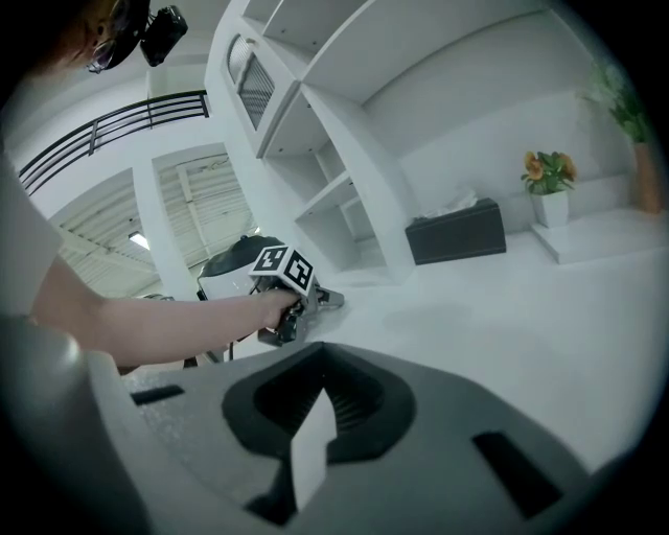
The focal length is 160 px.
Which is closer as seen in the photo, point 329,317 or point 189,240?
point 329,317

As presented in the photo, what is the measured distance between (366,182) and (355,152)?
0.073m

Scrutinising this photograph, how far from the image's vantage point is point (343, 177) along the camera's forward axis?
28.8cm

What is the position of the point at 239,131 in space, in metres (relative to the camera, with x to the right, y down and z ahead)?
(-0.674, -1.063, 0.904)

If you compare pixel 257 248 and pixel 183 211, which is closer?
pixel 257 248

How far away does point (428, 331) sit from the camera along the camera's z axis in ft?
0.546

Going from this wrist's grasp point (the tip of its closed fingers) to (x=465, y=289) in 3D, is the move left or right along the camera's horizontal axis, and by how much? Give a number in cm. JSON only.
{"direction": "right", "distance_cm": 21.8}

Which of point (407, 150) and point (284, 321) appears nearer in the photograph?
point (284, 321)

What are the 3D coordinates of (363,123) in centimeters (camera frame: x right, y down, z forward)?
(9.6, -37.8, 32.3)

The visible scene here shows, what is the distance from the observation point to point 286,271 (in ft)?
0.747

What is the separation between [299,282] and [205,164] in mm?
2434

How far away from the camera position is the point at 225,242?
3.650m

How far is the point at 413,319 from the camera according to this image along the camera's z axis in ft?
0.658

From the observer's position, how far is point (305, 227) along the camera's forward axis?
50.2 centimetres

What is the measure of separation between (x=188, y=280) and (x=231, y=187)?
6.911ft

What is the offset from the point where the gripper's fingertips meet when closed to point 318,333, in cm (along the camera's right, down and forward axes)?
(-0.8, 6.9, 16.8)

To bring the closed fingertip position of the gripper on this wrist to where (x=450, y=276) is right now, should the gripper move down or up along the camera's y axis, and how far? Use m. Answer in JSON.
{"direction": "up", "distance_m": 0.037}

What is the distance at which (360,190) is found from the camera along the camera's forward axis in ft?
0.915

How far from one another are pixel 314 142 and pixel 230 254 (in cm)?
60.0

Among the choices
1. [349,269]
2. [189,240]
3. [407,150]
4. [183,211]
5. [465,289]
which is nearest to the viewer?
[465,289]

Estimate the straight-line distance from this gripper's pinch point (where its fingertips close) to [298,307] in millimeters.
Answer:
155

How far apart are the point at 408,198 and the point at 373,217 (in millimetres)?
197

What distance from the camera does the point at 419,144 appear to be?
0.324 m

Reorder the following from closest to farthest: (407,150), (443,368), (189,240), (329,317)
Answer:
(443,368) → (329,317) → (407,150) → (189,240)

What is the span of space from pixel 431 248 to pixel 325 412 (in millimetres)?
360

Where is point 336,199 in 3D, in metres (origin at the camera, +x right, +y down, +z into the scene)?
(0.027, -0.198, 0.433)

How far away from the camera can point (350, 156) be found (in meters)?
0.272
